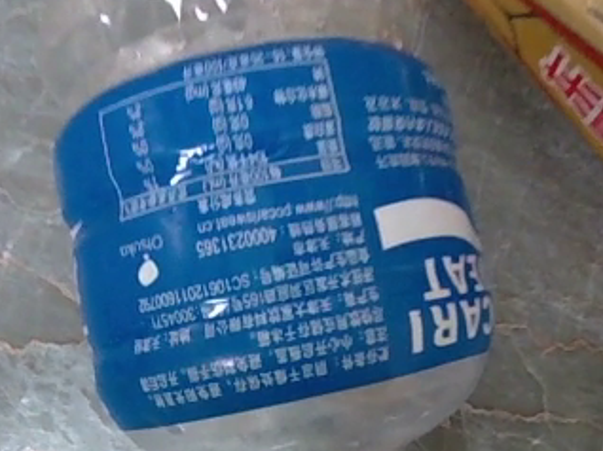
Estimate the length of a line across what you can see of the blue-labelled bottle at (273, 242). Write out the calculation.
Real size ≈ 5.7 cm
Edge pixels: (79, 281), (468, 204)
Size in the image = √((468 - 79)² + (281 - 204)²) = 397 px
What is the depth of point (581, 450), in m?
0.15
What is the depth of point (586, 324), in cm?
15.0
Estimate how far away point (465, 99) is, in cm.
15.5
